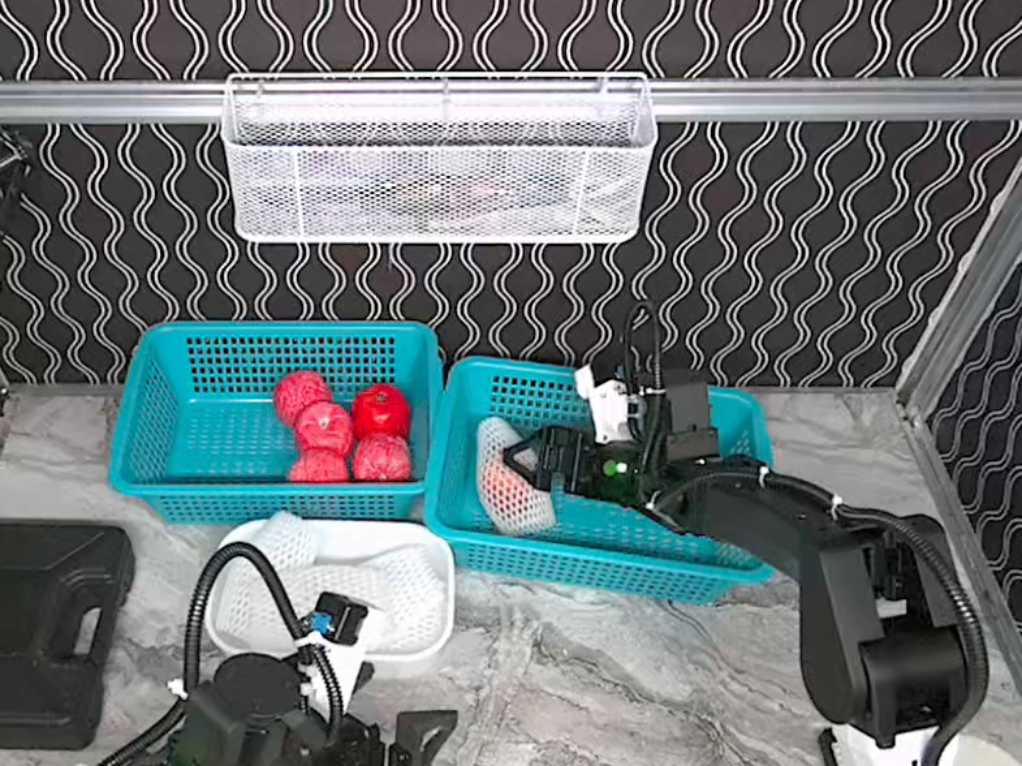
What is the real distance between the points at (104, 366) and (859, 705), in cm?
97.5
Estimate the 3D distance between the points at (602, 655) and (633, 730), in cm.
8.3
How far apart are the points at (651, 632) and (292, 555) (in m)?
0.38
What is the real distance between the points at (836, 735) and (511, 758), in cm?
35.1
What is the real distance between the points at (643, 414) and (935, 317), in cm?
52.1
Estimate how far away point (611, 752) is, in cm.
93.7
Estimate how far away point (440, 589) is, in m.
0.98
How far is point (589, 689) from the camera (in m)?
0.97
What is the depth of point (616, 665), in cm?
99.1
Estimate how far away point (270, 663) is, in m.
0.65
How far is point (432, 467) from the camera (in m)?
1.01
